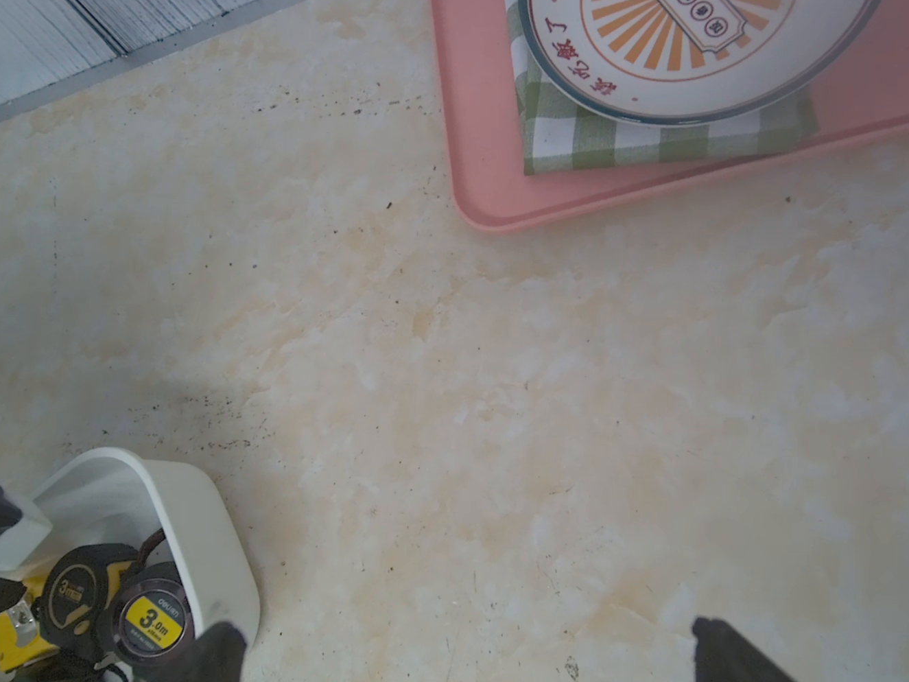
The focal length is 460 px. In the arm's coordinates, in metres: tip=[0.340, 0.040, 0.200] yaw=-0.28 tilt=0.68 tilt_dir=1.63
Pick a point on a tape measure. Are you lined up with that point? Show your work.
Tape measure: pixel (84, 577)
Spot straight below the gripper: (556, 517)
Gap right in the picture ≈ -0.295 m
Gap up in the picture ≈ -0.040 m
Picture right, in the arm's axes = (cos(yaw), sin(yaw)) = (cos(-0.28), sin(-0.28)) = (0.961, -0.276)
Picture up, in the arm's axes = (-sin(yaw), cos(yaw)) = (0.276, 0.961)
Move = gap right × picture right + gap up × picture up = -0.295 × (0.961, -0.276) + (-0.040) × (0.276, 0.961) = (-0.295, 0.043) m
Goal = tip + move = (0.340, 0.040) + (-0.295, 0.043) = (0.045, 0.083) m
Distance to move = √((-0.295)² + 0.043²) = 0.298 m
Lined up (within 0.02 m)? 0.298 ≥ 0.02, so no
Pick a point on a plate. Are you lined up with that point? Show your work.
Plate: pixel (679, 25)
Spot straight below the gripper: (556, 517)
Gap right in the picture ≈ 0.077 m
Gap up in the picture ≈ 0.255 m
Picture right, in the arm's axes = (cos(yaw), sin(yaw)) = (cos(-0.28), sin(-0.28)) = (0.961, -0.276)
Picture up, in the arm's axes = (-sin(yaw), cos(yaw)) = (0.276, 0.961)
Move = gap right × picture right + gap up × picture up = 0.077 × (0.961, -0.276) + 0.255 × (0.276, 0.961) = (0.144, 0.224) m
Goal = tip + move = (0.340, 0.040) + (0.144, 0.224) = (0.484, 0.264) m
Distance to move = √(0.144² + 0.224²) = 0.266 m
Lined up (within 0.02 m)? 0.266 ≥ 0.02, so no
